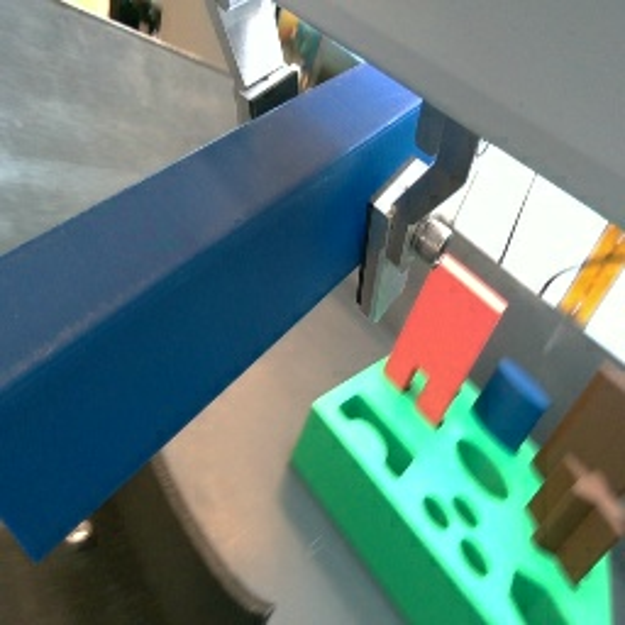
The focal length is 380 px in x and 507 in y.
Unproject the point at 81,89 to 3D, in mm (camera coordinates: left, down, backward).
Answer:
(220, -165, -371)

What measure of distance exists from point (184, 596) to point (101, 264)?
153 millimetres

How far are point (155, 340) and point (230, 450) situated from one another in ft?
0.751

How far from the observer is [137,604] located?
196 millimetres

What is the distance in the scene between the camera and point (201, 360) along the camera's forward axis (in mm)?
97

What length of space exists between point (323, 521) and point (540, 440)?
1.058ft

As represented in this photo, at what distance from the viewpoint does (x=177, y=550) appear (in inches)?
7.34

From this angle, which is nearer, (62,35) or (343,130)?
(343,130)

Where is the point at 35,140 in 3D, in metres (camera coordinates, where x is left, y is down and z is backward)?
(0.238, -0.114, -0.333)

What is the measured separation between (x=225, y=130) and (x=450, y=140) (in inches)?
18.24

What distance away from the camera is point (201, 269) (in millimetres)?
88

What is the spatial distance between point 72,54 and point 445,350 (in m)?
0.413

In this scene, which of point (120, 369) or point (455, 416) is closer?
point (120, 369)

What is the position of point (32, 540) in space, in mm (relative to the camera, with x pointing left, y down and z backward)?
(59, 37, -81)

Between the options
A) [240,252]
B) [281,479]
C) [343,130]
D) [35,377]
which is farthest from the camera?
[281,479]

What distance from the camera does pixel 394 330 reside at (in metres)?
0.563

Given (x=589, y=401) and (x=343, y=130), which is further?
(x=589, y=401)

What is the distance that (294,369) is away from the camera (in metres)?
0.408

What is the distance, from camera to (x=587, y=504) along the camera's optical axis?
279 mm

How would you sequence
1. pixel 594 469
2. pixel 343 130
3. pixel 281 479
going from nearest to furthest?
pixel 343 130 < pixel 281 479 < pixel 594 469

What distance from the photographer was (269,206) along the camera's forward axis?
3.79 inches

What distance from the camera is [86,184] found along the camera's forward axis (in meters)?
0.360

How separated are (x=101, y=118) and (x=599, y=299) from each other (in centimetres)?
59.8
